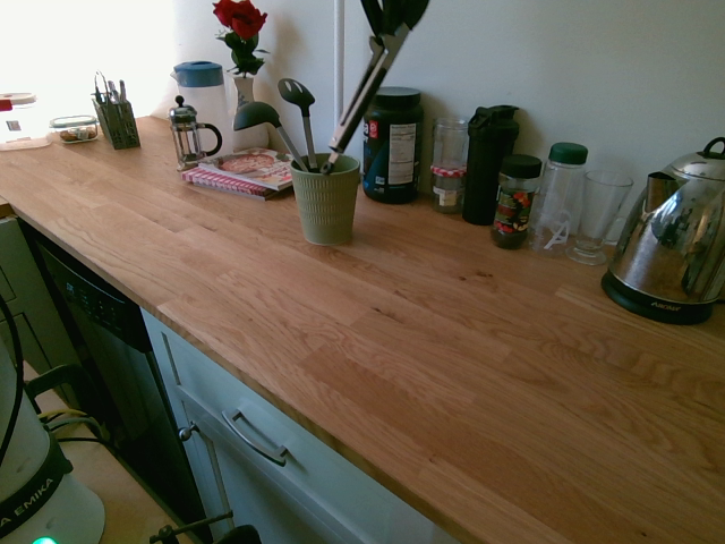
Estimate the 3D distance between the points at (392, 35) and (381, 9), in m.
0.04
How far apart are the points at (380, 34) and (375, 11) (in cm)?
3.0
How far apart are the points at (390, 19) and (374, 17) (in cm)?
2.7
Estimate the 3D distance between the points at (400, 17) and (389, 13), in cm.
2.1
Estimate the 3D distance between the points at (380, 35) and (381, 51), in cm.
2.2
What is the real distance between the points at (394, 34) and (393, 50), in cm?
2.2
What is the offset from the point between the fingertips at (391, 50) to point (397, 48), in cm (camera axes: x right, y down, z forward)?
0.7, 0.2, -1.1
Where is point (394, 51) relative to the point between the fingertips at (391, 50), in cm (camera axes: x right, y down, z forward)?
0.4, 0.7, -1.1
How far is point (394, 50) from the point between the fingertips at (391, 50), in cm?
1.5
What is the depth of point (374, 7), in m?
0.61
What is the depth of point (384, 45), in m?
0.64
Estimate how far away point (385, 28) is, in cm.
61.8
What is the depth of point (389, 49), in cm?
63.7
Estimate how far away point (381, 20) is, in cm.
61.9
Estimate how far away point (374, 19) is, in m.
0.62
